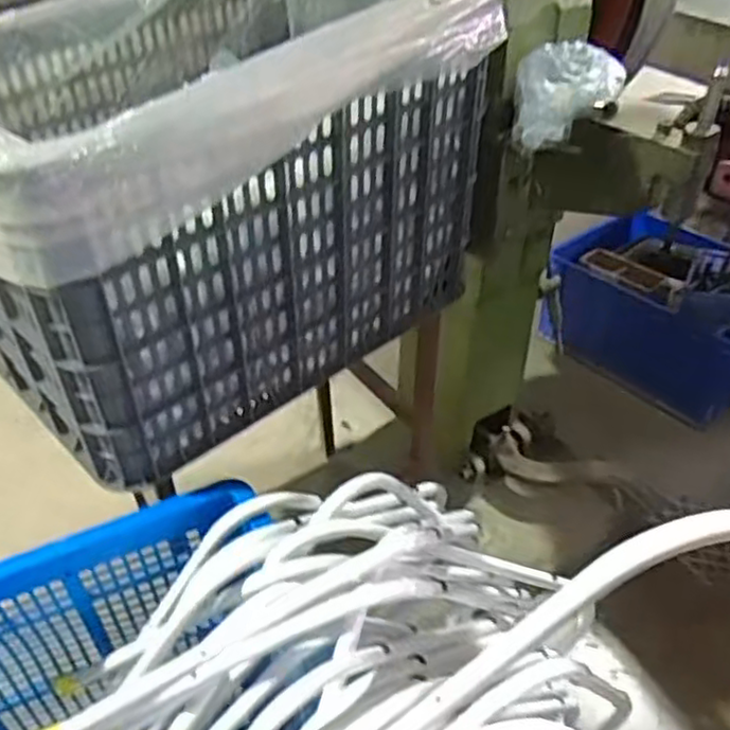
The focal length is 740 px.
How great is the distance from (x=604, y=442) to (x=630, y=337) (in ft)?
1.022

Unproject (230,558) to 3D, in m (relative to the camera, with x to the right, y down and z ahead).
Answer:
(-0.137, 0.198, 0.734)

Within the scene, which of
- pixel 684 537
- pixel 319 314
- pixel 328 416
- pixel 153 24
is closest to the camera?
pixel 684 537

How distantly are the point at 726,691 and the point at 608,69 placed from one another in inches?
43.04

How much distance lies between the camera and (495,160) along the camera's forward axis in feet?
3.631

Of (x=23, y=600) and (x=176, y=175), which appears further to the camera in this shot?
(x=23, y=600)

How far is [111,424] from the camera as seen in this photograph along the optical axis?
0.741 metres

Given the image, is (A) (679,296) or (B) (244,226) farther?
(A) (679,296)

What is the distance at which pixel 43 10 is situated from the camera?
90.4cm

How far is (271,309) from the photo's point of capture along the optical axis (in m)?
0.847

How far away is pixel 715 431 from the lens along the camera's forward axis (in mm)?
1955

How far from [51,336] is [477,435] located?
3.434ft

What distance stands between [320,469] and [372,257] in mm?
974

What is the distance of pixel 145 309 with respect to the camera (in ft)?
2.343

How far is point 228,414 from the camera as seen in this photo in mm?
889

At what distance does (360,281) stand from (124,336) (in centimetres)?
32.7

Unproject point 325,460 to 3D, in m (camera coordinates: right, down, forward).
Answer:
(-0.098, 0.237, 1.816)

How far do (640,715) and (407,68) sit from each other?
114.0 centimetres

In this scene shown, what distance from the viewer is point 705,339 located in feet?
5.989

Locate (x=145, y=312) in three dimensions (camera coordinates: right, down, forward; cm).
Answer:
(-21.6, -5.2, 71.6)

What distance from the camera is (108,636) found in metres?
0.875

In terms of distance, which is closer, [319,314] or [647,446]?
[319,314]

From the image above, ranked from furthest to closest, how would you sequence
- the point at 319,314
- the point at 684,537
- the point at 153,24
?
the point at 153,24, the point at 319,314, the point at 684,537
